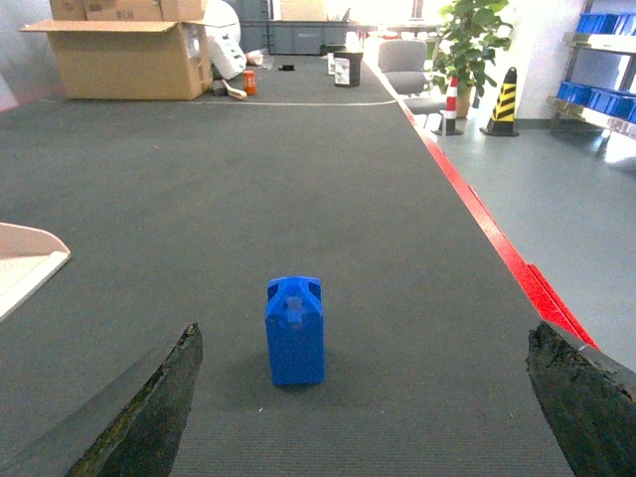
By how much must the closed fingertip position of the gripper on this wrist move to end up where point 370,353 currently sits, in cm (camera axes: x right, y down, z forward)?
(3.3, 7.9, 27.4)

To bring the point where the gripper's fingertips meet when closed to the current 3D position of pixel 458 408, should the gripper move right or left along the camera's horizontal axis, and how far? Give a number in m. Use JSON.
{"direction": "right", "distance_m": 0.099}

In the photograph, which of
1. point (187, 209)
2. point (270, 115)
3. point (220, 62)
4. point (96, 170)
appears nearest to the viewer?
point (187, 209)

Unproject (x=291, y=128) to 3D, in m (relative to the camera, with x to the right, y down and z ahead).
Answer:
(-0.093, -0.320, 1.087)

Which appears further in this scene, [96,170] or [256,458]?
[96,170]

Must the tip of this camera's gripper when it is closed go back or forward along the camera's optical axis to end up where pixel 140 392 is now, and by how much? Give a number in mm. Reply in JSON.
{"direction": "back", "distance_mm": 28}

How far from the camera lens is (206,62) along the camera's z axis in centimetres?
152.2

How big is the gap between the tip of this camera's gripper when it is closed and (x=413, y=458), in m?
0.23

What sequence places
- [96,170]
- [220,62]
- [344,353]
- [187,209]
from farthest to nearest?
[220,62] → [96,170] → [187,209] → [344,353]

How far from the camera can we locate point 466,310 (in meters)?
0.43

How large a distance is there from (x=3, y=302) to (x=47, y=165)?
523 mm

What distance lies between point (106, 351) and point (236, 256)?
0.20 metres

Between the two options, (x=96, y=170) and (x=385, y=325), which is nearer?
(x=385, y=325)

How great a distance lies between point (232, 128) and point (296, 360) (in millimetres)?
891

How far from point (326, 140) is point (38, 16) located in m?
1.23

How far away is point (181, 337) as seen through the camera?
9.1cm

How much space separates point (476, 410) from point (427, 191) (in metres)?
0.48

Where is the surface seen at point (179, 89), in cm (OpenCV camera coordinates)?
(-50.8, -54.2, 137.4)

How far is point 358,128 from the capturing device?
108.8 cm

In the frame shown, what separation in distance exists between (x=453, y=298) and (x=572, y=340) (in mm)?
373

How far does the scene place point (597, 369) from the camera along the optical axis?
3.10 inches

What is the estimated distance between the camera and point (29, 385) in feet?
1.13

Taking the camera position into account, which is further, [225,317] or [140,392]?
[225,317]

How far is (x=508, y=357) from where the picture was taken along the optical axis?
371 millimetres

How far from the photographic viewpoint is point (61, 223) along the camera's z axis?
2.002 feet

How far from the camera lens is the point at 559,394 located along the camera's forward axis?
8.6 centimetres

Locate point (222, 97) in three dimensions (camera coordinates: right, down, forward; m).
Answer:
(-0.375, -0.535, 1.434)
